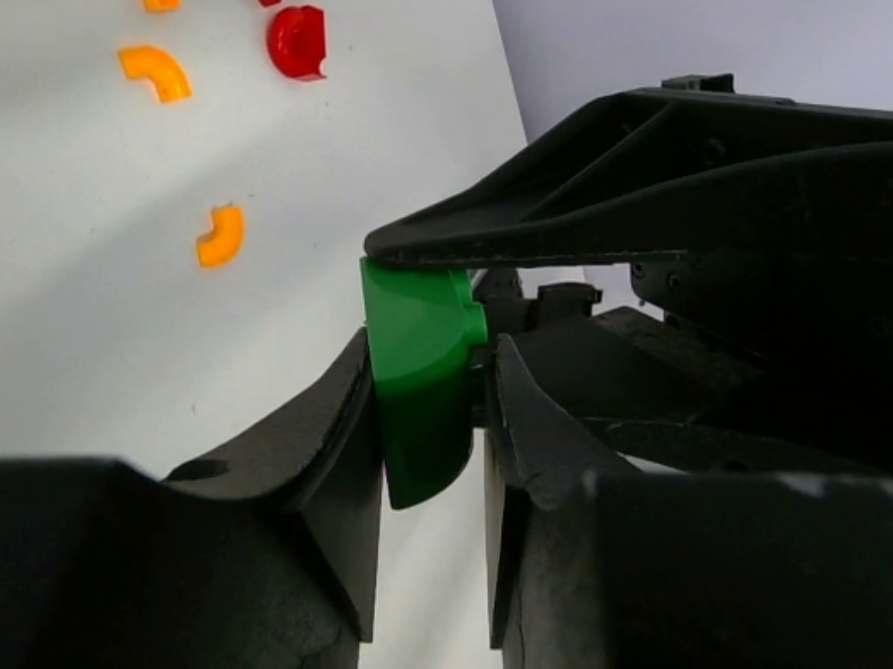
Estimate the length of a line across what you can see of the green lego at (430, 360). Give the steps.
Physical span ≈ 4.6 cm
Edge pixels: (421, 271), (445, 487)
Apparent span = sqrt((445 - 421)^2 + (487 - 271)^2) = 217 px
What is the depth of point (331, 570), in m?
0.08
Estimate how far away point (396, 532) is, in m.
0.58
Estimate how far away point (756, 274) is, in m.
0.15
